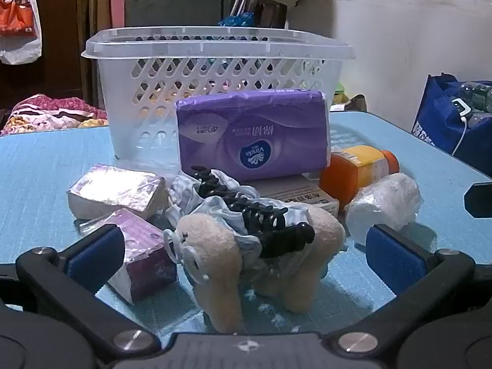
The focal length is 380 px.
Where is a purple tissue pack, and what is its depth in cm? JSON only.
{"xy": [251, 133], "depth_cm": 29.0}
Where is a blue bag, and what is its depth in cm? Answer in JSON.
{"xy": [465, 117], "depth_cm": 73.5}
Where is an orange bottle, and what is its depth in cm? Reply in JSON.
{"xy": [355, 170], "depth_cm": 30.0}
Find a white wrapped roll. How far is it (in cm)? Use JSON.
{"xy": [382, 206], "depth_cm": 25.3}
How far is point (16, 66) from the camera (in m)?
2.172
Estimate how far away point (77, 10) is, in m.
2.249
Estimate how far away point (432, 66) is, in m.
0.978
